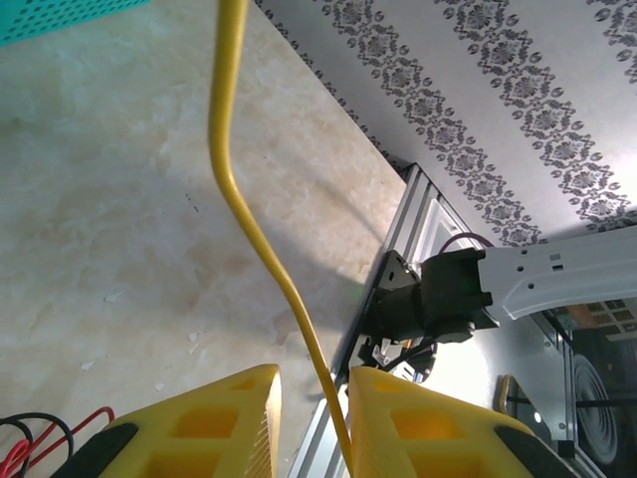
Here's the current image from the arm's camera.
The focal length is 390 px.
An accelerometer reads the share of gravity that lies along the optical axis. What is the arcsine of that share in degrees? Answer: 43°.
